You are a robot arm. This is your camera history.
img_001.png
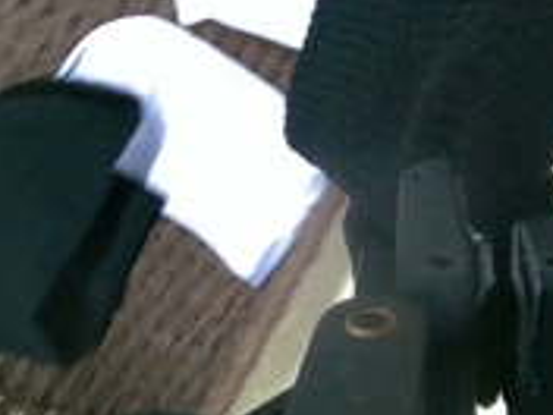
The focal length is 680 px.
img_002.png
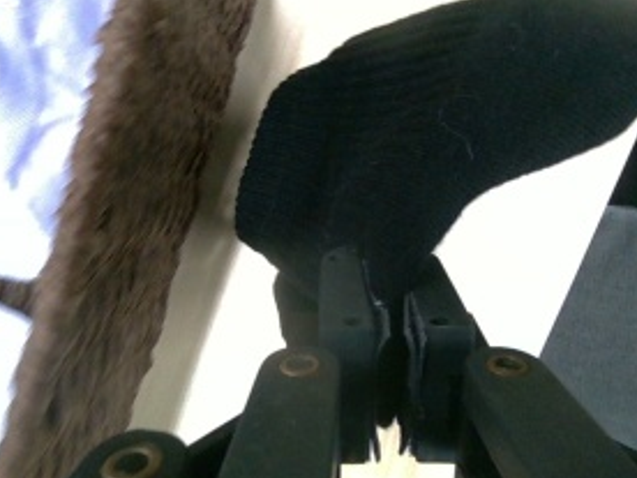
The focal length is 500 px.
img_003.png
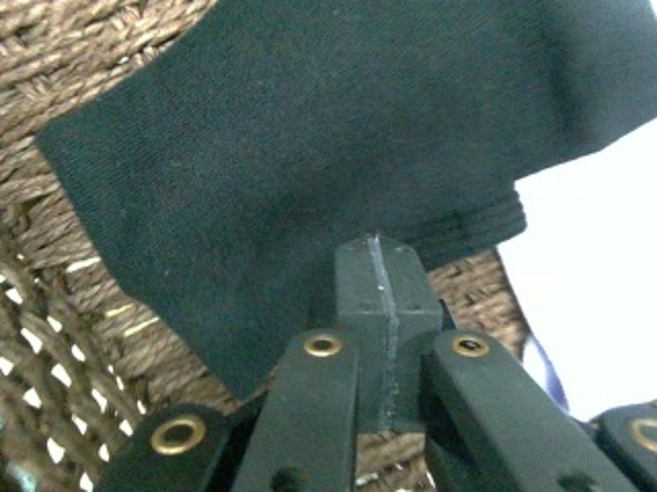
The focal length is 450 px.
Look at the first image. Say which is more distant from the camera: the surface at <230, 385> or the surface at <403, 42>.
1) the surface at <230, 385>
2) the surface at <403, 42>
1)
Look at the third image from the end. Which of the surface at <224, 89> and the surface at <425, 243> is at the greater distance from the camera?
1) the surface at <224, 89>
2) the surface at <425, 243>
1)
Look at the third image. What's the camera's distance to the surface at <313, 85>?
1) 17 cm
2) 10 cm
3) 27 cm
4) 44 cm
2)
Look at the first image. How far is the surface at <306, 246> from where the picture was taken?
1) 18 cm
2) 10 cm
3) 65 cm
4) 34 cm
4)
